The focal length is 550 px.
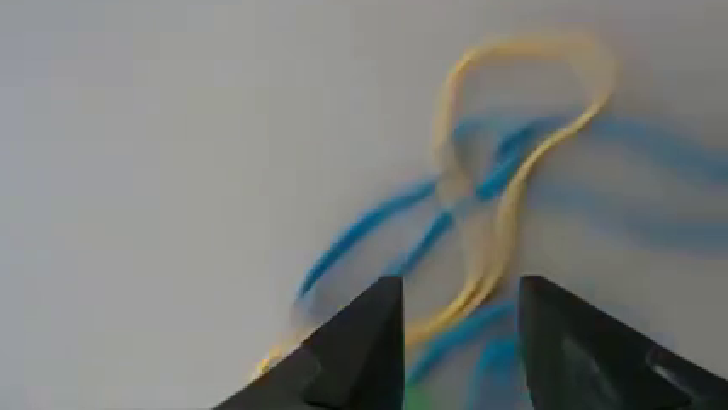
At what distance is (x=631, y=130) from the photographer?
145 millimetres

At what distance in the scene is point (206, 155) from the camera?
0.17 metres

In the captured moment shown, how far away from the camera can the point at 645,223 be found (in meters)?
0.14

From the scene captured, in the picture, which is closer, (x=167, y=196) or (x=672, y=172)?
(x=672, y=172)

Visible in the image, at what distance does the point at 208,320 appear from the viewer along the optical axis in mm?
170

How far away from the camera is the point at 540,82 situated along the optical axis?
0.498 feet

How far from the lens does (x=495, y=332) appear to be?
0.15 meters

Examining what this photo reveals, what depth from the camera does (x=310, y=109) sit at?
167mm

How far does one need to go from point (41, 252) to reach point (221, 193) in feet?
0.21

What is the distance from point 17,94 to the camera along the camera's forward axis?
0.19 meters

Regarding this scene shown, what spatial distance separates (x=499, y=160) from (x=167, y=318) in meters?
0.11

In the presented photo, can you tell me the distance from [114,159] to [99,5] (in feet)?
0.17

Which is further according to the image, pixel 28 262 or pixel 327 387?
pixel 28 262

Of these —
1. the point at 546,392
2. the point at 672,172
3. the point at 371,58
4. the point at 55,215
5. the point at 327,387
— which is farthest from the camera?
the point at 55,215

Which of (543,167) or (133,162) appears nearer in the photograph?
(543,167)

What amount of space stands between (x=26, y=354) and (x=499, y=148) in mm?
162

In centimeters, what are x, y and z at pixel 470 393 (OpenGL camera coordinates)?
(2.9, -5.2, -14.9)

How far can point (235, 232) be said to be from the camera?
0.17 metres

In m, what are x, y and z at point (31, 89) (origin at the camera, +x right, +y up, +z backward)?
(-0.109, 0.038, -0.191)

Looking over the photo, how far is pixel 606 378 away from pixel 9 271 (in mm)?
190

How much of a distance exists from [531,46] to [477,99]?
0.84 inches

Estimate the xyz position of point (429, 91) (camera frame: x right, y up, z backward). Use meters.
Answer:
(0.019, 0.033, -0.159)

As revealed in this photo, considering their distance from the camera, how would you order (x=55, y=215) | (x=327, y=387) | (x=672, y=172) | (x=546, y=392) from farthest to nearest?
(x=55, y=215)
(x=672, y=172)
(x=546, y=392)
(x=327, y=387)
